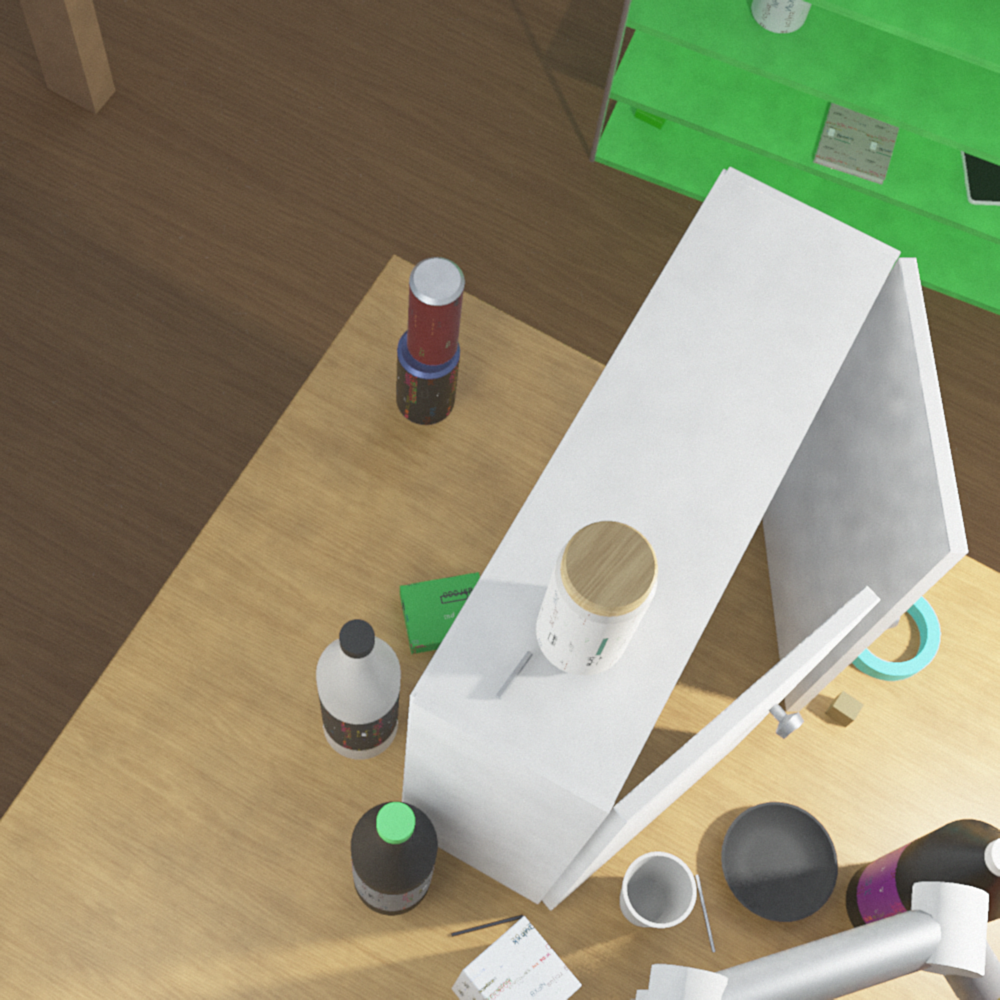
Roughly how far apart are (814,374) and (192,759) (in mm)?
738

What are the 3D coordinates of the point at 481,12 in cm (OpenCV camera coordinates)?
(-3.4, -90.8, 277.2)

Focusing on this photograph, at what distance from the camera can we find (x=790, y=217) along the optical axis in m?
1.214

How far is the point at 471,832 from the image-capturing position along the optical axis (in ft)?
4.353

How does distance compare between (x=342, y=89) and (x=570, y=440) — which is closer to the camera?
(x=570, y=440)

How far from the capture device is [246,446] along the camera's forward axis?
240.4 centimetres

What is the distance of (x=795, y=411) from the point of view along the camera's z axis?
1147mm

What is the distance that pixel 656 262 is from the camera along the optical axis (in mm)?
2595

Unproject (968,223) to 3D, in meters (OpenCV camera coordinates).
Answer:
(0.768, -0.453, 2.441)

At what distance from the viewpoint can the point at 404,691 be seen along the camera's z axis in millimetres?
1536

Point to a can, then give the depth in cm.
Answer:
[425, 387], 156.2 cm

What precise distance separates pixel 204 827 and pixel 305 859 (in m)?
0.105

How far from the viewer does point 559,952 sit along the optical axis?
1449mm

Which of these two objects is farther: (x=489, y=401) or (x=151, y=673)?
(x=489, y=401)

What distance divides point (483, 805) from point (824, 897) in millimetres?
448

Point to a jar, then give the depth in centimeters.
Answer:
(596, 597), 92.2 centimeters

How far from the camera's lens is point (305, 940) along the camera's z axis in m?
1.435

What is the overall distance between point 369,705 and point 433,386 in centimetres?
38.4
